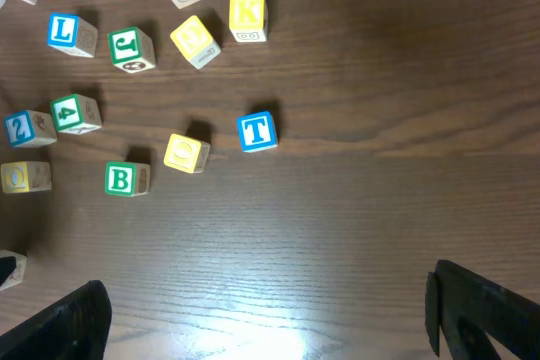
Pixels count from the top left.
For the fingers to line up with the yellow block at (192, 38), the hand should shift 61 mm to the left.
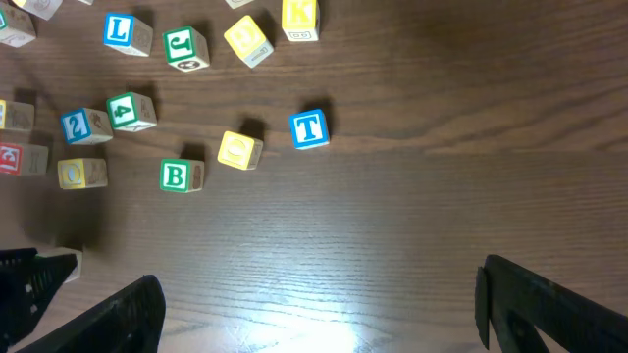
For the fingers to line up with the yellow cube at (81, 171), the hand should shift 232 mm to the left.
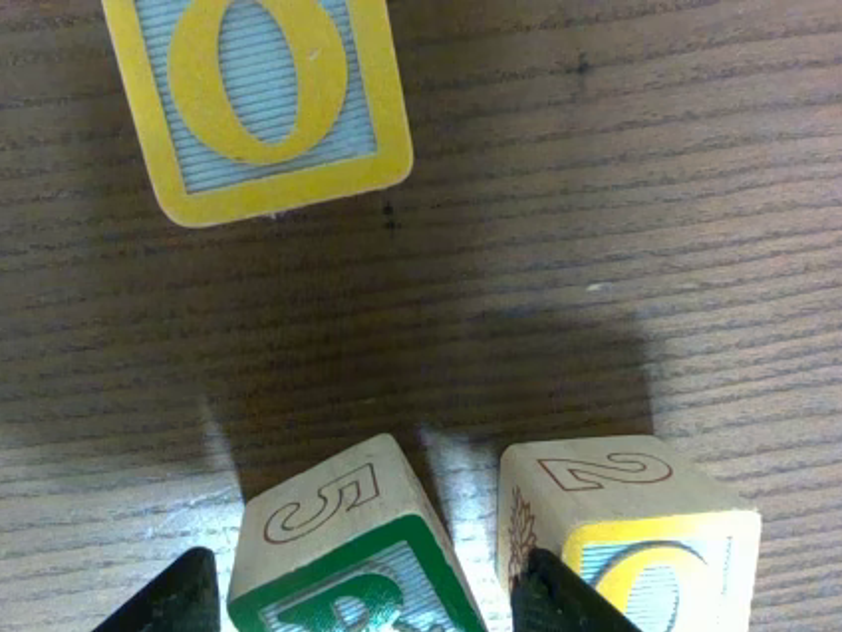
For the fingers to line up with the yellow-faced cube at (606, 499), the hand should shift 38 mm to the right.
